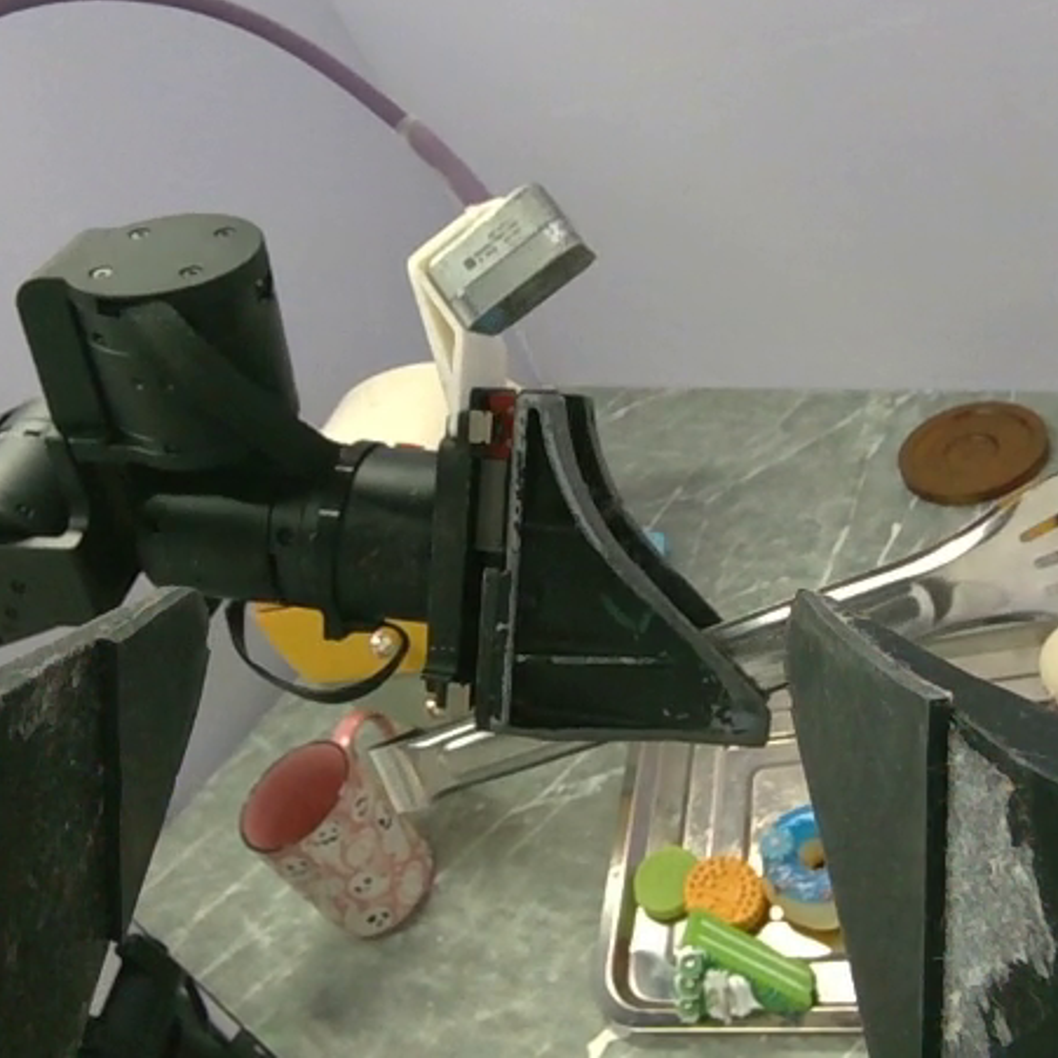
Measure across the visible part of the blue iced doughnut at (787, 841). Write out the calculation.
True span ~ 6.1 cm
Opposite edges: (782, 816), (808, 928)
Apparent span = sqrt((808 - 782)**2 + (928 - 816)**2) = 115 px
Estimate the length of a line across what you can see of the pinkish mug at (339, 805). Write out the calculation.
True span ~ 13.6 cm
Opposite edges: (288, 754), (426, 892)
Apparent span = sqrt((426 - 288)**2 + (892 - 754)**2) = 195 px
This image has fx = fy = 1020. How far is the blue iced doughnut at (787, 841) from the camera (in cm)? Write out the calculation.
Distance = focal length * true span / apparent span = 1020 * 6.1 / 115 = 54.1 cm
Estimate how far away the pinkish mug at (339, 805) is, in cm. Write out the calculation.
Distance = focal length * true span / apparent span = 1020 * 13.6 / 195 = 71.1 cm
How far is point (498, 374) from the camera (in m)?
0.307
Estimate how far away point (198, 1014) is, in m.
0.645
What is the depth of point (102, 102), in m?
0.856
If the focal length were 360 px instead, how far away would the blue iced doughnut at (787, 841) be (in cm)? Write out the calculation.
Distance = focal length * true span / apparent span = 360 * 6.1 / 115 = 19.1 cm
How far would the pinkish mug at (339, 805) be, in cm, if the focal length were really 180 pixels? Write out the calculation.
Distance = focal length * true span / apparent span = 180 * 13.6 / 195 = 12.6 cm
